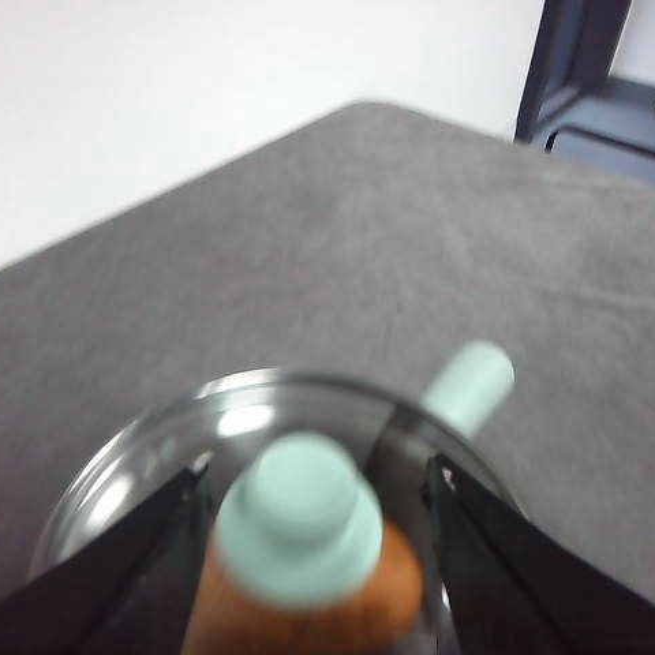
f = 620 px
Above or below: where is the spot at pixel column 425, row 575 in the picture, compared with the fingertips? Below
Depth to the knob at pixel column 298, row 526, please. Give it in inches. 6.5 inches
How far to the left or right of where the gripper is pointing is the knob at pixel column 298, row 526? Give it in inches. Left: 0.2 inches
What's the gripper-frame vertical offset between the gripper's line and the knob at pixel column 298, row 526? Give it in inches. Down: 1.4 inches
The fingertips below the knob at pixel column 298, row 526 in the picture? No
